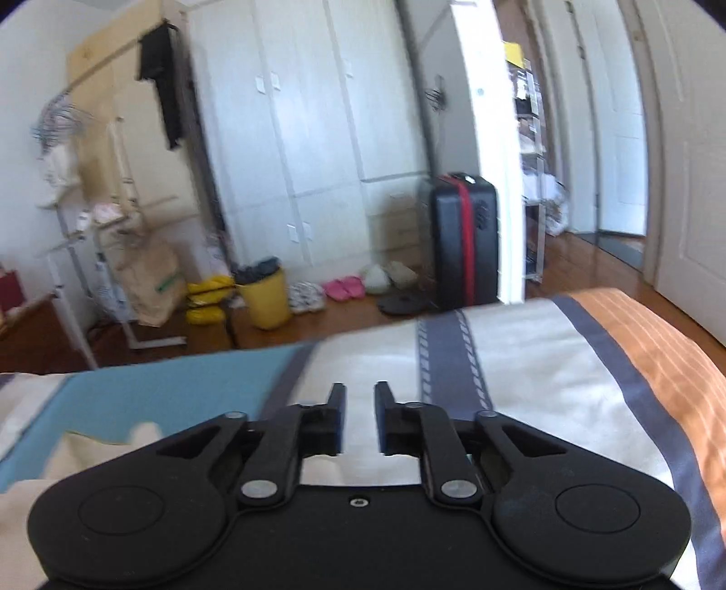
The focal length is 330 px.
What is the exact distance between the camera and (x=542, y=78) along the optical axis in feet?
5.502

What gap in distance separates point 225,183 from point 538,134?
4.708 ft

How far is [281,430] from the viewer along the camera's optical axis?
0.082 meters

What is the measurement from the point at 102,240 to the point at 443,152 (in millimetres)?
1846

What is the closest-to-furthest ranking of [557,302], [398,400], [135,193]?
[398,400] → [557,302] → [135,193]

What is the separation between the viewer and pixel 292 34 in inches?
46.74

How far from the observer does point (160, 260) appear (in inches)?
54.09

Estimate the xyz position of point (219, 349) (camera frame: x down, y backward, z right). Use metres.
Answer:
(0.143, -1.368, -0.595)

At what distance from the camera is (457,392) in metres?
0.290

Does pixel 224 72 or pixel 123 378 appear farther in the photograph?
pixel 224 72

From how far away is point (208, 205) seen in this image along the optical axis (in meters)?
1.584

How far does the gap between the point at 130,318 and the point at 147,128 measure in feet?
3.392

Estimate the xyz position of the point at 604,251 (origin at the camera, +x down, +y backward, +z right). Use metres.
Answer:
(-0.407, -1.688, 1.548)

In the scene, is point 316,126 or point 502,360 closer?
point 502,360

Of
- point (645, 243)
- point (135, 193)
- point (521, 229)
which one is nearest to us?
point (521, 229)

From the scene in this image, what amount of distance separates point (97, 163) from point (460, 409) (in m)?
2.212

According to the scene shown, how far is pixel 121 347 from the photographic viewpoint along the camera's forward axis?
1.379 meters

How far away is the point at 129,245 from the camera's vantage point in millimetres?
1563

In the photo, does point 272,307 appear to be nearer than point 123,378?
No

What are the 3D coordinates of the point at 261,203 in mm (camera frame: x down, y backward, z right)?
(-551, -1538, -470)

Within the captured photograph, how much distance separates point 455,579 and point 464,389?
269 millimetres

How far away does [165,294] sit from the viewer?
138.9cm

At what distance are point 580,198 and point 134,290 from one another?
2.744m
